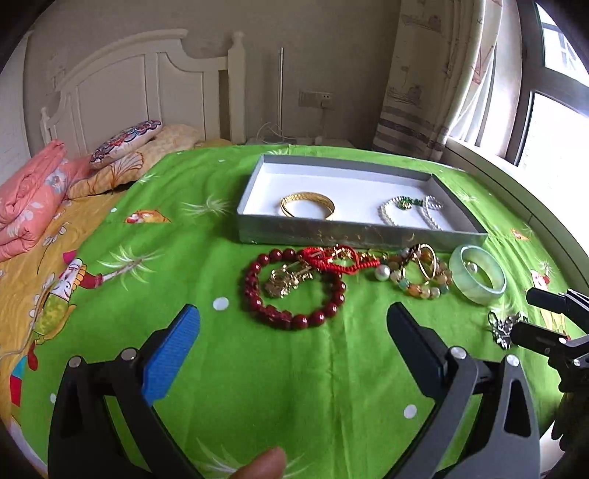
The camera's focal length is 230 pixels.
What depth does the camera see the surface at (212,185) at? Answer in a sentence.
=> Along the camera's viewing axis, the surface at (212,185) is 30.2 cm out.
need distance the surface at (212,185) to the surface at (378,250)
Answer in a sentence.
=> From the surface at (212,185) to the surface at (378,250) it is 23.6 cm.
Camera distance of the surface at (146,308)? Answer in a sentence.
=> As far as I can tell, the surface at (146,308) is 14.9 cm from the camera.
Which is the more distant of the surface at (378,250) and the surface at (236,62)? Answer in a sentence.
=> Checking the surface at (378,250) against the surface at (236,62), the farther from the camera turns out to be the surface at (236,62).
Which is nearest the camera out of the surface at (450,160) and the surface at (387,422)? Answer in a sentence.
=> Depth-wise, of the surface at (450,160) and the surface at (387,422), the nearer is the surface at (387,422).
What's the camera depth reading for the surface at (221,118)? Answer in a sentence.
=> Seen from the camera, the surface at (221,118) lies at a depth of 94.4 cm.
